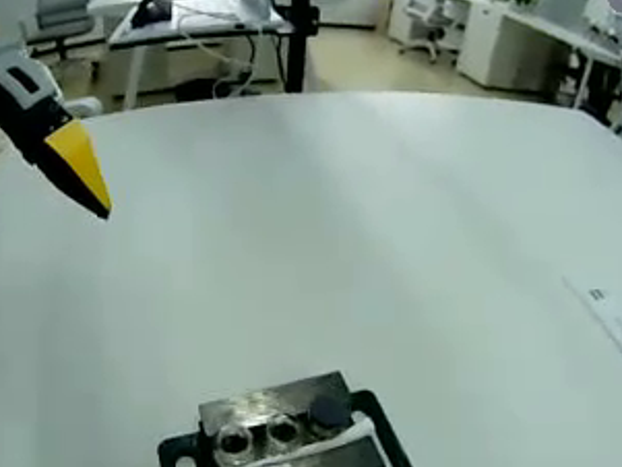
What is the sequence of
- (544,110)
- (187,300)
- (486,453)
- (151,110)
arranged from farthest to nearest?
1. (544,110)
2. (151,110)
3. (187,300)
4. (486,453)

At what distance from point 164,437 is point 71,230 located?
0.23 meters

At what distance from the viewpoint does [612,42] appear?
9.722ft

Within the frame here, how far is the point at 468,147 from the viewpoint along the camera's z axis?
23.57 inches

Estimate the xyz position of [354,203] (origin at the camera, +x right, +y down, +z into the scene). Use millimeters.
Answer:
(44, -31, 448)

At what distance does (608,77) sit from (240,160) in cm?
401.9

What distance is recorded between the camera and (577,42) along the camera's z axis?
2.74 metres

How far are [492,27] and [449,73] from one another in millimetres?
633

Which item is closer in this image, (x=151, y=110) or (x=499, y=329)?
(x=499, y=329)

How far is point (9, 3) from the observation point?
299.3 centimetres

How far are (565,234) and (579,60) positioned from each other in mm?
3851

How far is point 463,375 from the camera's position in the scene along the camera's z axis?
0.29m

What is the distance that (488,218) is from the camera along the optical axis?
46.0 centimetres

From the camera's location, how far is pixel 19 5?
10.010 ft

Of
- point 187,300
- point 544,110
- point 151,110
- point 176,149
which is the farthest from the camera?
point 544,110

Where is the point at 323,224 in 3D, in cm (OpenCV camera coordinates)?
(1.2, -0.9, 41.3)

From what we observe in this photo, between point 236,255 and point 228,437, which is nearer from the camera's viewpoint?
point 228,437

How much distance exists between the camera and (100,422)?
23.2 centimetres

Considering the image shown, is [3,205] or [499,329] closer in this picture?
[499,329]

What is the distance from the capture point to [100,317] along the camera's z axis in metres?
0.30

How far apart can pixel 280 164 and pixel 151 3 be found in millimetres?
425

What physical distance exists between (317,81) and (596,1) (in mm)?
3993

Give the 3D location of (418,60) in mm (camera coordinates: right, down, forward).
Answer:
(1009, -1626, 3807)
